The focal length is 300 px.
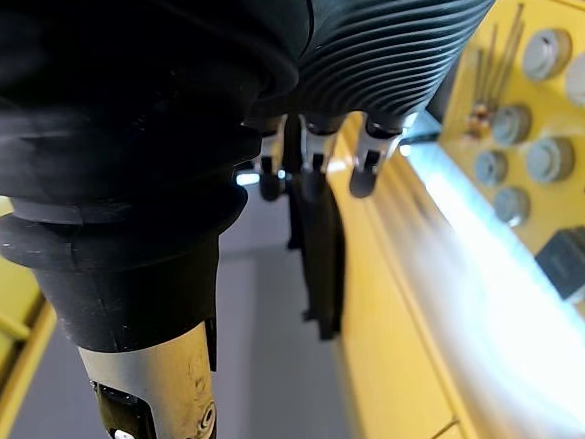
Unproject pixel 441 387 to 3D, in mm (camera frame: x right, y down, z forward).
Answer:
(80, 91, 164)

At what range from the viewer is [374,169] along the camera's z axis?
16.3cm

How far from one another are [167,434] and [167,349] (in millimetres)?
24

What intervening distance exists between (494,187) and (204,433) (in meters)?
0.90

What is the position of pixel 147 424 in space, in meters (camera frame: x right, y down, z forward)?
(-0.033, 0.047, 0.065)

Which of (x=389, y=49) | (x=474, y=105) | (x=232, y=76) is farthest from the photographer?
(x=474, y=105)

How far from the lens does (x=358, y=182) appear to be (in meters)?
0.17

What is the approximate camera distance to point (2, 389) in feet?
1.92

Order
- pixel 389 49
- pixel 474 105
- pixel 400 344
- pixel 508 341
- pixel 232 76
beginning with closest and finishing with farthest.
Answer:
pixel 232 76 → pixel 389 49 → pixel 508 341 → pixel 400 344 → pixel 474 105

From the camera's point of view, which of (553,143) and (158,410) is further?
(553,143)

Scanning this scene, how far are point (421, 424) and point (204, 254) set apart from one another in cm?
21.1

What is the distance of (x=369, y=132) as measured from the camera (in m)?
0.14

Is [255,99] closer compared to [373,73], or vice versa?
[255,99]

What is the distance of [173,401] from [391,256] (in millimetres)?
180

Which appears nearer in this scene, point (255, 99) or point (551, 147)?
point (255, 99)

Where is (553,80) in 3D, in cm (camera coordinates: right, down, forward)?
(48.9, -26.0, 59.7)

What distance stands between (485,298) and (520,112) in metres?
0.66

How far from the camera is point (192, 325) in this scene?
0.212 ft

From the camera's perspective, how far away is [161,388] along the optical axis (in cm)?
6.4

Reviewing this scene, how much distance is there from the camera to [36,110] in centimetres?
4.1

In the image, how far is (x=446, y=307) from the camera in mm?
187

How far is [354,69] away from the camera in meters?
0.09

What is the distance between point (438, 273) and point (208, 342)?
17.4 centimetres
